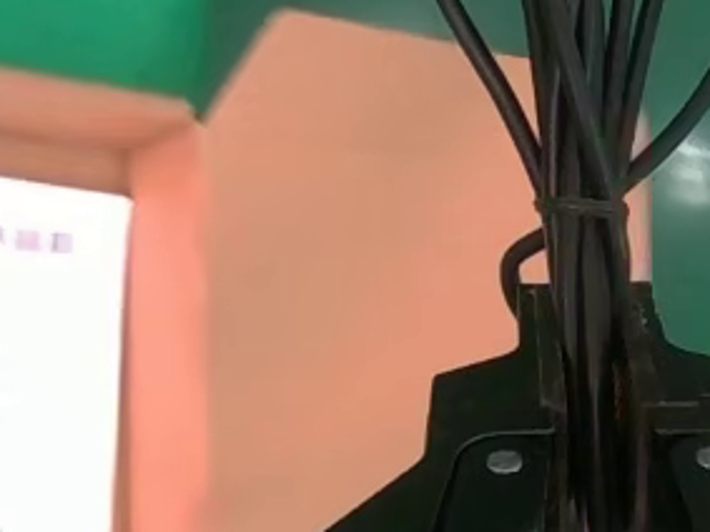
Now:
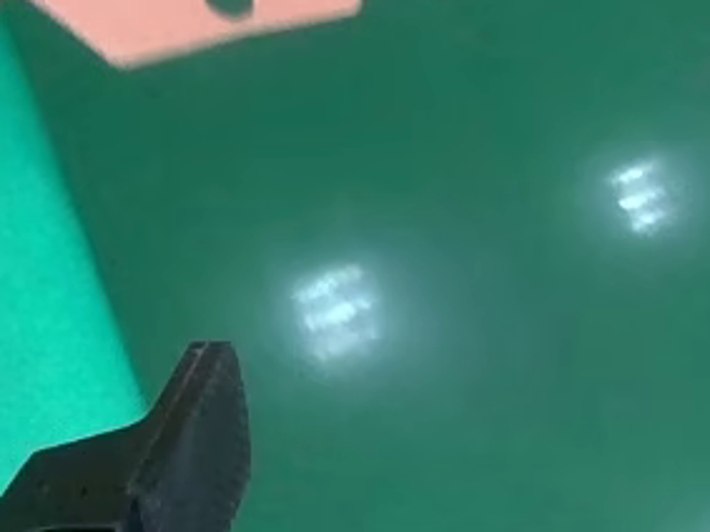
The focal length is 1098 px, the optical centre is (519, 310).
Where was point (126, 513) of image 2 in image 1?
on the gripper
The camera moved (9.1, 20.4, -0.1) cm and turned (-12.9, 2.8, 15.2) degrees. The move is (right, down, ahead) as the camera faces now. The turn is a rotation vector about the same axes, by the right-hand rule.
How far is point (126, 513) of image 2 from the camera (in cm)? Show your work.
In image 1: it moves with the camera, so can't triangulate
Depth by eye ≈ 10.8 cm
